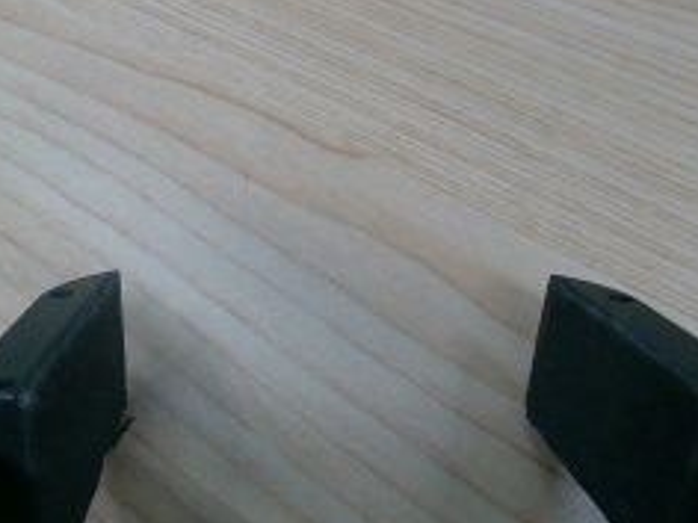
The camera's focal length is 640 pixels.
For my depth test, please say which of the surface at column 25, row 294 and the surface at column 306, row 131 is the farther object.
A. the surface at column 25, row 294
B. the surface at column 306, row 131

B

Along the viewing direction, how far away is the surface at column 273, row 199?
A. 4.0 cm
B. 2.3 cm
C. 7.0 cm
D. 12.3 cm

D

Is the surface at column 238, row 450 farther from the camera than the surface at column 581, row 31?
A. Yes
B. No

B

